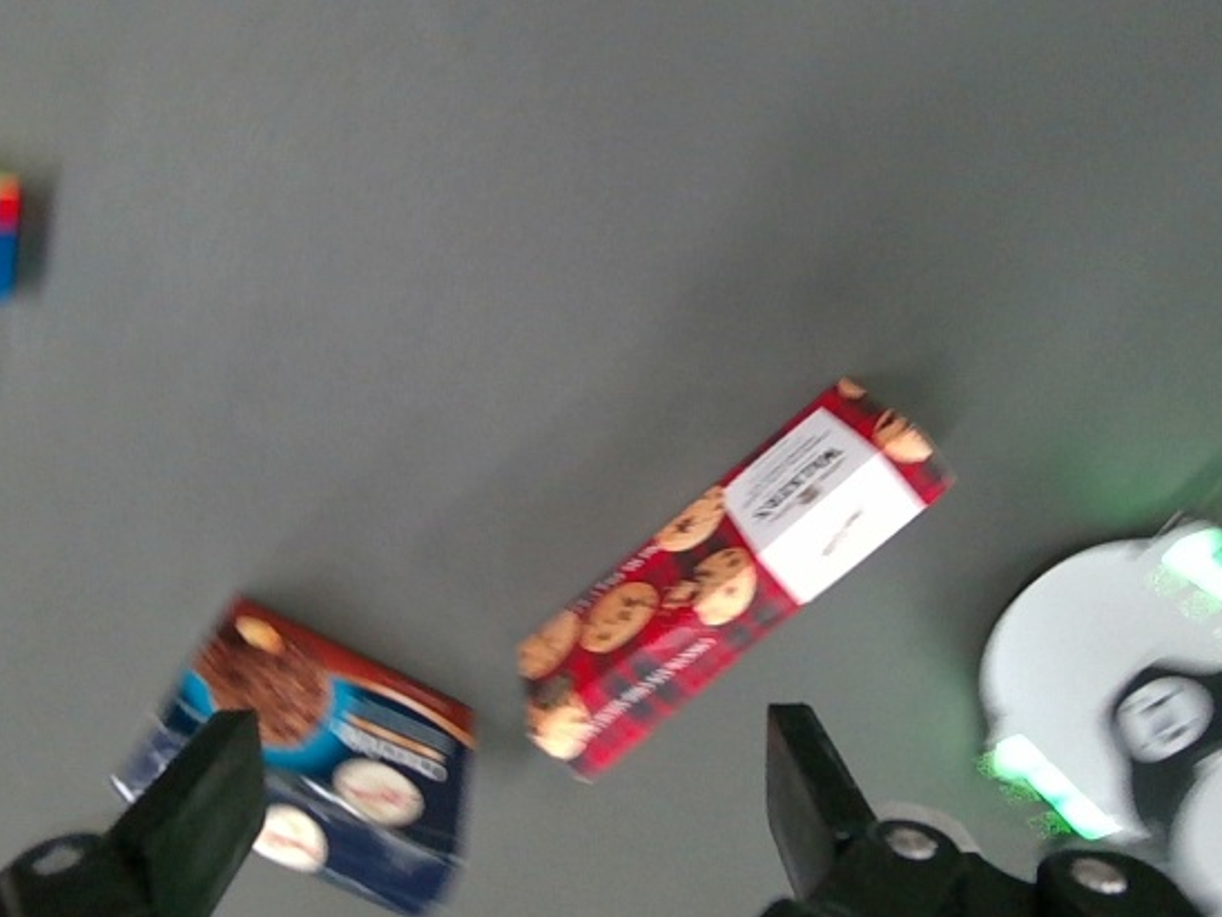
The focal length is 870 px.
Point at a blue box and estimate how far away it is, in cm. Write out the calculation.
Location: (308, 750)
Endpoints: (268, 859), (363, 655)
Span in the image = √((363 - 268)² + (859 - 655)²) = 225 px
True span ≈ 11.7 cm
Distance = focal length × true span / span in the image = 870 × 11.7 / 225 = 45.2 cm
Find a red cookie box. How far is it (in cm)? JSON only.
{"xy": [736, 581], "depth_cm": 41.1}
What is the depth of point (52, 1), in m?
0.399
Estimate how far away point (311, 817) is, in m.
0.401
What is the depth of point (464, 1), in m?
0.411
